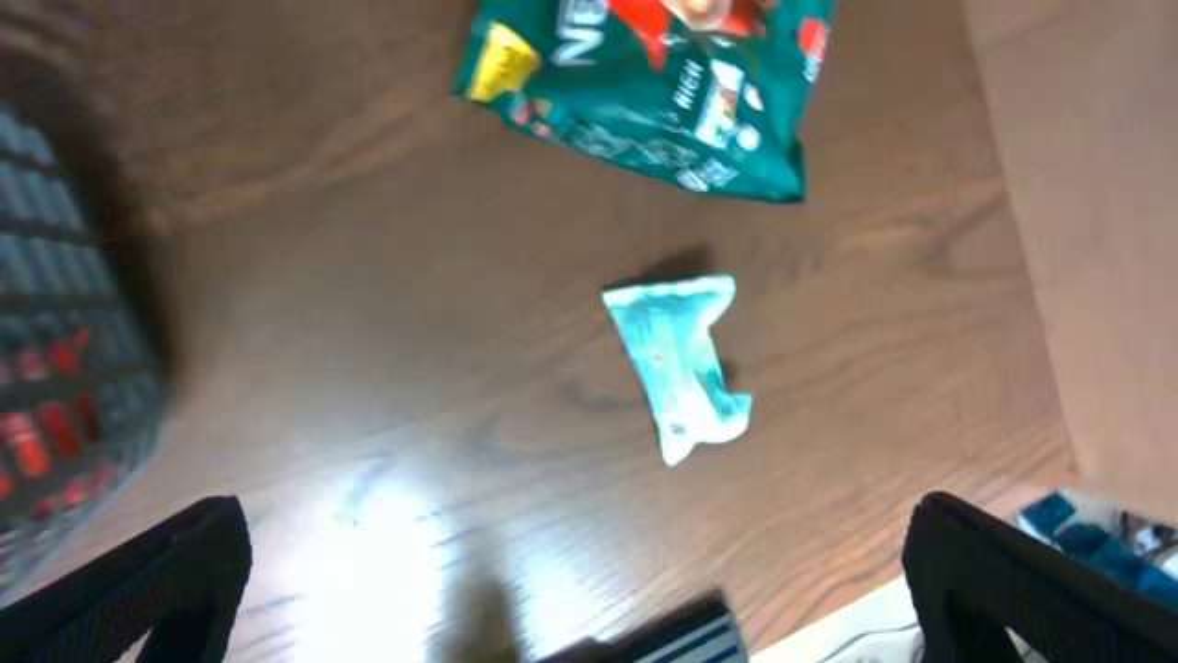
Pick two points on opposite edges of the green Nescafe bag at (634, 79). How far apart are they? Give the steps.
Real size ≈ 21.8 cm
Endpoints: (464, 58), (806, 101)
Size in the image = √((806 - 464)² + (101 - 58)²) = 345 px
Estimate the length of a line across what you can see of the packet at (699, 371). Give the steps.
Real size ≈ 11.6 cm
Endpoints: (666, 284), (725, 441)
Size in the image = √((725 - 666)² + (441 - 284)²) = 168 px
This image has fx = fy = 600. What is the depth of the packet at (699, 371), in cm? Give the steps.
Distance from the camera = focal length × real size / size in the image = 600 × 11.6 / 168 = 41.4 cm
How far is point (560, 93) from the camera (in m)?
0.345
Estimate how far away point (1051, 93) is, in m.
0.434
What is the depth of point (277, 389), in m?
0.383
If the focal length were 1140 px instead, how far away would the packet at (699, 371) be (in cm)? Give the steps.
Distance from the camera = focal length × real size / size in the image = 1140 × 11.6 / 168 = 78.7 cm
